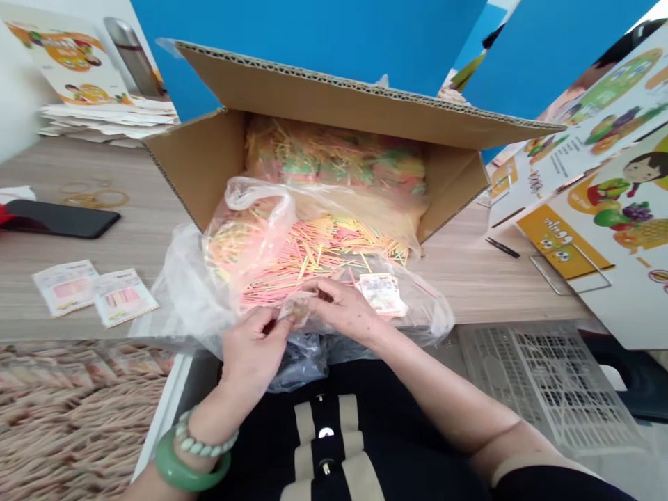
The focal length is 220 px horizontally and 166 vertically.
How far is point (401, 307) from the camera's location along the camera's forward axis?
402 mm

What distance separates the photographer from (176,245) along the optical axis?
0.36 metres

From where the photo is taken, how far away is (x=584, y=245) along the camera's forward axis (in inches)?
19.17

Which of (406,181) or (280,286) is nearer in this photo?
(280,286)

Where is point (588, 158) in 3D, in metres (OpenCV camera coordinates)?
(0.515, -0.246, 0.399)

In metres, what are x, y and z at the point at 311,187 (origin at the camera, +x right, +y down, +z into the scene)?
(-0.033, -0.131, 0.341)

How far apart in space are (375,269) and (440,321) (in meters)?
0.18

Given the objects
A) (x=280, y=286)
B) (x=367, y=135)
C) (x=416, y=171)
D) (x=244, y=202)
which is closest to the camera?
(x=244, y=202)

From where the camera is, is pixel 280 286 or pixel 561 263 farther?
pixel 561 263

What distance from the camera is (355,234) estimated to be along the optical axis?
0.47 meters

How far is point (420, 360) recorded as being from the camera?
0.829ft

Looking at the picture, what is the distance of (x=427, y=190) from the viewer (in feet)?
1.58

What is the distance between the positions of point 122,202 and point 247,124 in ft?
1.08

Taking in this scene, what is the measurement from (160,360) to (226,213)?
388 millimetres

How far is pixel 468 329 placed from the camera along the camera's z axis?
99.0cm

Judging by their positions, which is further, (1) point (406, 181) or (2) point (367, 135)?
(1) point (406, 181)

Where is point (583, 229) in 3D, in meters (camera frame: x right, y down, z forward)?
(0.622, -0.068, 0.495)

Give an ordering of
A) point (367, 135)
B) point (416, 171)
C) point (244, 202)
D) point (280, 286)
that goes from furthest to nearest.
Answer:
point (416, 171)
point (367, 135)
point (280, 286)
point (244, 202)

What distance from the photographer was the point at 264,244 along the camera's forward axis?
0.31 metres

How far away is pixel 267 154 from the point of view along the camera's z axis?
38.9cm

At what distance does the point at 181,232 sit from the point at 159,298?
5.52 inches

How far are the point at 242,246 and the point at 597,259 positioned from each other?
778 mm

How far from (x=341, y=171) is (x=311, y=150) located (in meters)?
0.07
